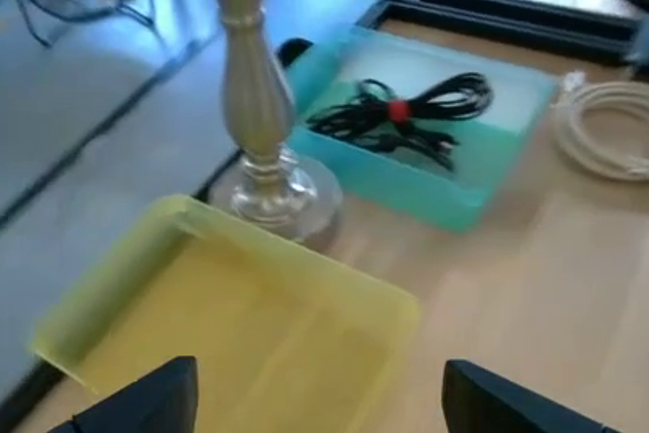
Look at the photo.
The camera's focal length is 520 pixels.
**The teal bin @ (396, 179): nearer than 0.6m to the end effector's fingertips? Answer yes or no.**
Yes

